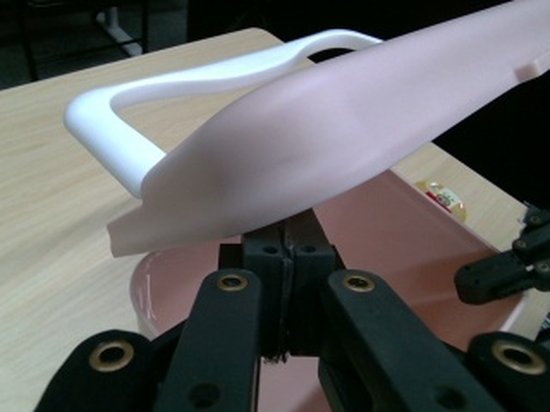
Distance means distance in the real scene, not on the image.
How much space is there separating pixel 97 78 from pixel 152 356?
52.3cm

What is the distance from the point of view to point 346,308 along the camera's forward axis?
0.219 ft

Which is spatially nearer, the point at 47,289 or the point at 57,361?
the point at 57,361

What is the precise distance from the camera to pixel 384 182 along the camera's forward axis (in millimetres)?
307

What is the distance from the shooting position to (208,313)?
0.064 meters

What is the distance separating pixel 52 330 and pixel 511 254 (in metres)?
0.334

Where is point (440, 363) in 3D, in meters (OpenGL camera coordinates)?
(0.023, -0.022, -0.055)

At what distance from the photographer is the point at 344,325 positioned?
0.217 feet

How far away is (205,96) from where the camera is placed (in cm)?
51.7

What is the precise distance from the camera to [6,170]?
356 millimetres

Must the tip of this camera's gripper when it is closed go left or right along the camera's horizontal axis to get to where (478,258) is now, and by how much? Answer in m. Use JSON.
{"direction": "right", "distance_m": 0.146}

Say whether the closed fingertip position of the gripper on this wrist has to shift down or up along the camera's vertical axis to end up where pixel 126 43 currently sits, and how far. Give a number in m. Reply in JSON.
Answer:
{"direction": "up", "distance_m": 0.714}

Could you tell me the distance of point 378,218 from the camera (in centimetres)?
32.7

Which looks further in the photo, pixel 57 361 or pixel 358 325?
pixel 57 361

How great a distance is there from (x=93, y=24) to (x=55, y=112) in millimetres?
1592

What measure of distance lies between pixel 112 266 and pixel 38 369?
0.097 m

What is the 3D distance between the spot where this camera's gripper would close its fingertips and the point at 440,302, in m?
0.250

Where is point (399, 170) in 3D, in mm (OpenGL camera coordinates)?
(165, 47, -515)

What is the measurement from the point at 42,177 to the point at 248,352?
389 millimetres

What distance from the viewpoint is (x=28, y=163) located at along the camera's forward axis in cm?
36.8

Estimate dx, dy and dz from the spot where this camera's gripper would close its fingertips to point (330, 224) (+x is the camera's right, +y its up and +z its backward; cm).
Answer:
(5.4, -1.0, -25.1)

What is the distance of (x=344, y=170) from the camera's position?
8.0 centimetres

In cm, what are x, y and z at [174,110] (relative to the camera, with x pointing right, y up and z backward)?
(-13.3, 12.6, -48.2)

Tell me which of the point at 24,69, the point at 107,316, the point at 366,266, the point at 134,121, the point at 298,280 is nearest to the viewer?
the point at 298,280

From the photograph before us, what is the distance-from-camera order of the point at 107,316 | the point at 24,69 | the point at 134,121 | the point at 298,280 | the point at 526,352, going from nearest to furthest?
the point at 526,352 < the point at 298,280 < the point at 107,316 < the point at 134,121 < the point at 24,69
